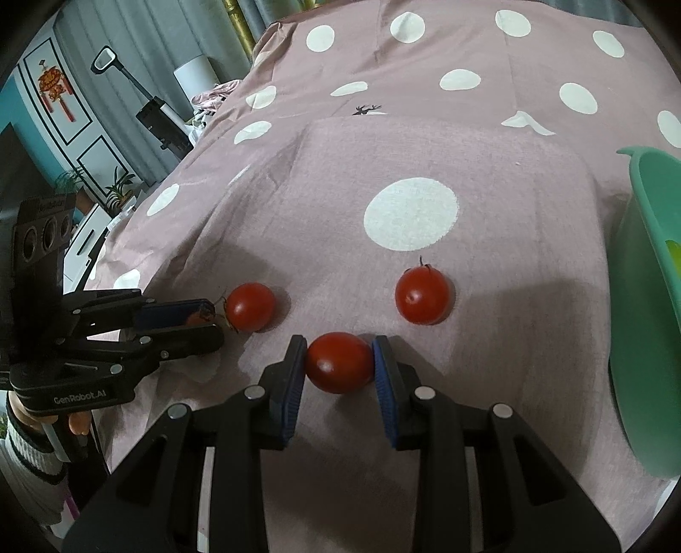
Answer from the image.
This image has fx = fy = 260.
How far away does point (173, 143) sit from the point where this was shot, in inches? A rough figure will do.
40

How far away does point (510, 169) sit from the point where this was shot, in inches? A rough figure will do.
6

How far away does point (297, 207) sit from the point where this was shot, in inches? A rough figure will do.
8

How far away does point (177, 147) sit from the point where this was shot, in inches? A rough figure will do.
41

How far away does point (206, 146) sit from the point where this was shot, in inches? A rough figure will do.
16

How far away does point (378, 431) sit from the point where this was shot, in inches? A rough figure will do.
4

